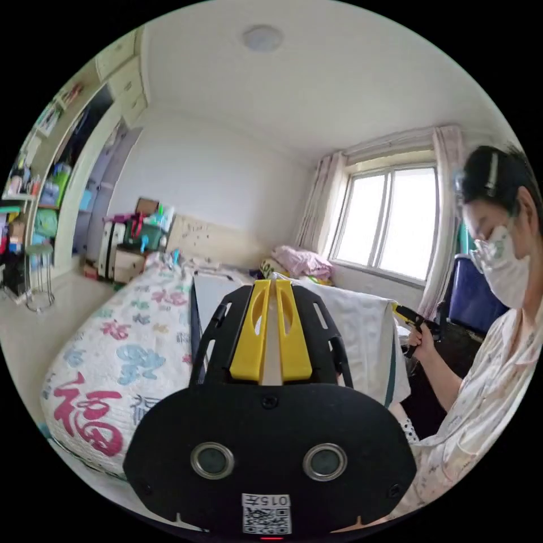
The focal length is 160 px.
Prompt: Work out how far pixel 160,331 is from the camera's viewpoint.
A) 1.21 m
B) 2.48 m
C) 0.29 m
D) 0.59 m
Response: A

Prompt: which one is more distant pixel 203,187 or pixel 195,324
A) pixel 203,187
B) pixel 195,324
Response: A

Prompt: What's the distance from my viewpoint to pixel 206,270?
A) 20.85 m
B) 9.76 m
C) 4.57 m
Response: C

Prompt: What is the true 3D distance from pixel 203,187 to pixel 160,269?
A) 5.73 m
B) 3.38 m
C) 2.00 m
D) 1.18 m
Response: B

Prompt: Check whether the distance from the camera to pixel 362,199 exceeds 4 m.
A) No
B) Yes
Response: B

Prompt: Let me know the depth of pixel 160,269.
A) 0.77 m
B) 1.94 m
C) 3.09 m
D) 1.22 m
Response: C

